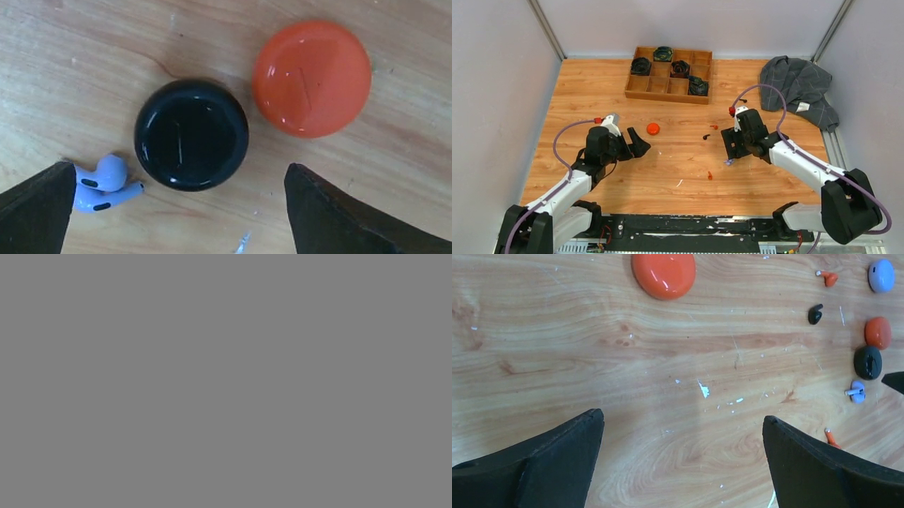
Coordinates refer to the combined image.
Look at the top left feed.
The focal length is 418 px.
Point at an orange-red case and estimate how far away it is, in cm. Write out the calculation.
Location: (311, 77)
Endpoints: (252, 79), (370, 79)
Apparent size = 370 - 252 = 118 px
Real size ≈ 4.8 cm
Depth = focal length × real size / apparent size = 418 × 4.8 / 118 = 17.0 cm
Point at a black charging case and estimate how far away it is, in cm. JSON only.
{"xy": [191, 133], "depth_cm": 17.1}
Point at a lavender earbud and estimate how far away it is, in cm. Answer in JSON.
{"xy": [106, 183], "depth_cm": 18.3}
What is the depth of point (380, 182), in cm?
20.2
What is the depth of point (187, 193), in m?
0.200
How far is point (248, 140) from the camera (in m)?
0.177
